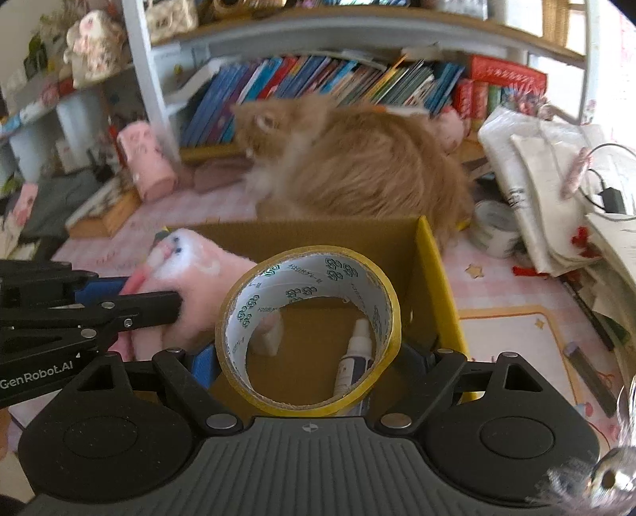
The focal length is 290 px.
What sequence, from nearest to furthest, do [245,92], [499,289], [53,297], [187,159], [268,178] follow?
1. [53,297]
2. [499,289]
3. [268,178]
4. [245,92]
5. [187,159]

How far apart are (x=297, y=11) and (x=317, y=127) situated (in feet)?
0.78

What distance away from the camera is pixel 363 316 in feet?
1.01

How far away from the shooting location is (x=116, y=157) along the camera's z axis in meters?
0.73

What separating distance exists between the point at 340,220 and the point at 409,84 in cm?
45.8

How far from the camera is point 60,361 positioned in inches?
3.00

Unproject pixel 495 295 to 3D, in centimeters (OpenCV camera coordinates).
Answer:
(22.6, 3.8, 30.5)

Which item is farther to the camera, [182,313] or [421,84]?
[421,84]

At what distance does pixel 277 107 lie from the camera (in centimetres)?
43.5

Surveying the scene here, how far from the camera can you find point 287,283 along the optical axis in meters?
0.14

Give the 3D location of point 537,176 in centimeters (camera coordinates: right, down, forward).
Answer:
(34.4, -13.2, 33.2)

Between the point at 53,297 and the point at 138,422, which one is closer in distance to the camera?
the point at 138,422

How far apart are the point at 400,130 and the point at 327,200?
0.15m

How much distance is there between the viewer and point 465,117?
1.717 feet

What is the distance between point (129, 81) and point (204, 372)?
3.417ft

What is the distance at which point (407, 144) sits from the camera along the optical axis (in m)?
0.34

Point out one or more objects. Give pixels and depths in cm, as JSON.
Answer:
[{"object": "small white bottle", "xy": [353, 357], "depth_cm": 23.8}, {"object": "white block", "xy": [269, 334], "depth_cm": 26.3}, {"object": "box", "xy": [437, 278], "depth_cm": 18.9}, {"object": "pink plush toy", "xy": [198, 285], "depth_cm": 15.9}]

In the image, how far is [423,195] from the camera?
1.072 ft
